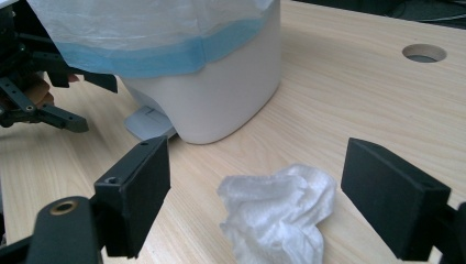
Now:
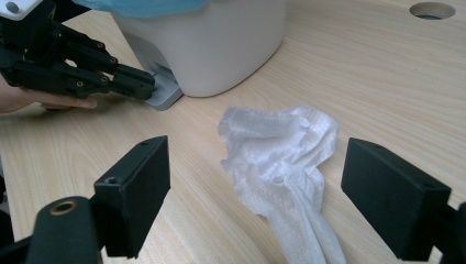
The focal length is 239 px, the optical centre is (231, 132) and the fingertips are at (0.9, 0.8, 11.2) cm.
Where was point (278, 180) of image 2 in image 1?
[277, 243]
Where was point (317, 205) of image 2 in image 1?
out of view
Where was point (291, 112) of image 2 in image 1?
[289, 172]
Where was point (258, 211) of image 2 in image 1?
out of view
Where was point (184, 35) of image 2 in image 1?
[183, 93]
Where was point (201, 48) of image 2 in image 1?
[200, 103]
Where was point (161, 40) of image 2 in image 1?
[161, 96]
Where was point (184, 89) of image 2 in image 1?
[183, 137]
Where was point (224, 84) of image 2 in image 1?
[223, 131]
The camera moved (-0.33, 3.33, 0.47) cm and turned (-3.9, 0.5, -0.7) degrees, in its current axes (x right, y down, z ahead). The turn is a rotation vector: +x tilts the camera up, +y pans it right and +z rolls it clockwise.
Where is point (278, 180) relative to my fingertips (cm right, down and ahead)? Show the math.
In image 1: (277, 243)
Lens distortion: small
Corrected for the turn = (277, 243) rotated by (3.9, -0.5, 0.7) degrees = (272, 224)
Parallax in y = 224 − 180 = 44 px
Pixels from centre = 224 − 132 = 92 px
Depth = (focal length × move down − pixels from centre × move ahead) / parallax = (239 × 3.33 − 92 × 0.47) / 44 = (795.87 − 43.24) / 44 = 752.63 / 44 = 17.1 cm
Right of the camera = (x − centre x) × depth / focal length = (278 − 231) × 17.1 / 239 = 3.4 cm
Down from the camera = (y − centre y) × depth / focal length = (180 − 132) × 17.1 / 239 = 3.4 cm
Offset = (right, down, depth) − fingertips = (3.4, 3.4, 17.1) − (0.9, 0.8, 11.2) = (2.5, 2.6, 5.9) cm
Would the fingertips close on that exact spot? no
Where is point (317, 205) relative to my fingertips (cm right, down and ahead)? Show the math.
In image 1: out of view, so can't triangulate
Estimated depth ≈ 17.0 cm
Right of the camera = (x − centre x) × depth / focal length = (317 − 231) × 17.0 / 239 = 6.1 cm
Down from the camera = (y − centre y) × depth / focal length = (205 − 132) × 17.0 / 239 = 5.2 cm
Offset = (right, down, depth) − fingertips = (6.1, 5.2, 17.0) − (0.9, 0.8, 11.2) = (5.2, 4.4, 5.8) cm
Would the fingertips close on that exact spot? no
